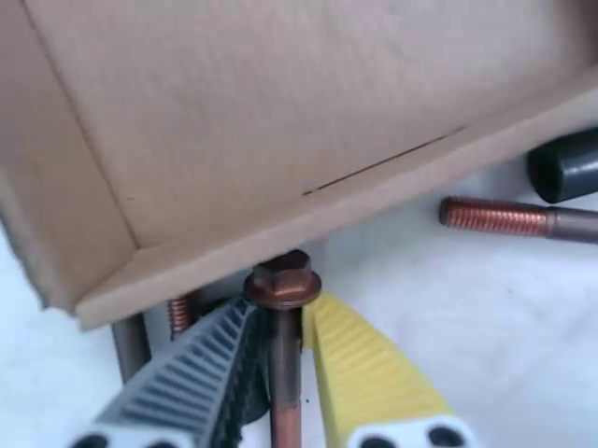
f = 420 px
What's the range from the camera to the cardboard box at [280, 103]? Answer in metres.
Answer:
The camera is 0.128 metres from the cardboard box at [280, 103].
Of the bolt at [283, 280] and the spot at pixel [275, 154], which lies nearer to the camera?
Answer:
The bolt at [283, 280] is nearer.
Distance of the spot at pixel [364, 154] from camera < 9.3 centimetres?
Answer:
no
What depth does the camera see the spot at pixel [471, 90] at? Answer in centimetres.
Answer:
About 12.6 centimetres.
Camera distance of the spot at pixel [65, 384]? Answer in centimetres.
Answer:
14.9 centimetres from the camera.
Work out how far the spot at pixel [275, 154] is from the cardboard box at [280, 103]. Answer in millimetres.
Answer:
Best guess: 15 millimetres.
